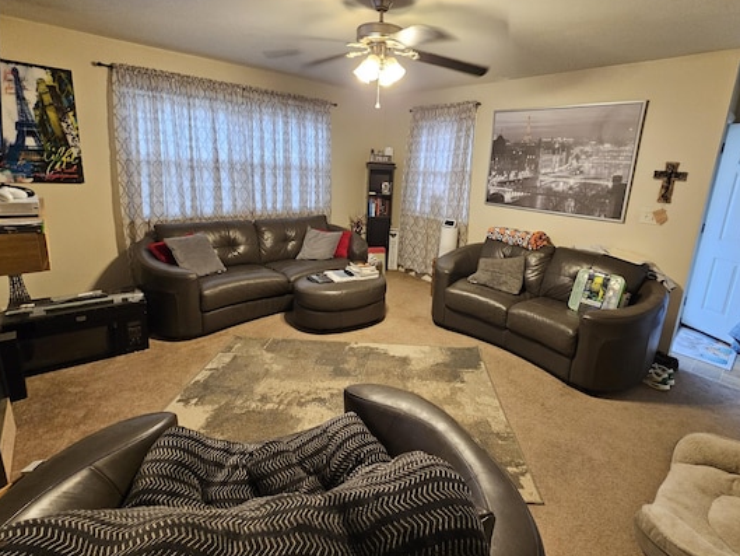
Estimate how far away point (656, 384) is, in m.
2.709
